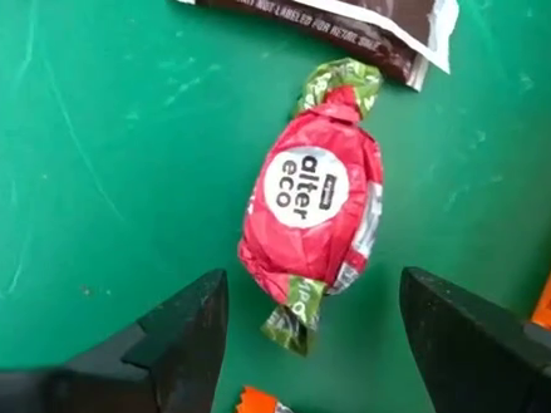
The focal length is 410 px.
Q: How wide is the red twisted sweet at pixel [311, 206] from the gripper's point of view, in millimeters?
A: 31mm.
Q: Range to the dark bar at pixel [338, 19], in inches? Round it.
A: 4in.
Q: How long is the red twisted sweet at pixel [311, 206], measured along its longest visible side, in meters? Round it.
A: 0.07m.
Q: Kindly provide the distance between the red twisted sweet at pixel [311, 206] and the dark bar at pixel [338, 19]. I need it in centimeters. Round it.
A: 5cm.
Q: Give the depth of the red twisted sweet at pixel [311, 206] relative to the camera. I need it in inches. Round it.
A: 4in.
